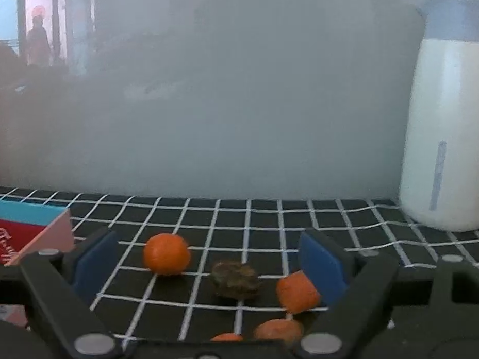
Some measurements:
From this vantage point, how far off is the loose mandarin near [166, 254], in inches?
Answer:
I'd say 12.4in.
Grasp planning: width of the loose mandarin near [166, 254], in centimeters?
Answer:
4.2cm
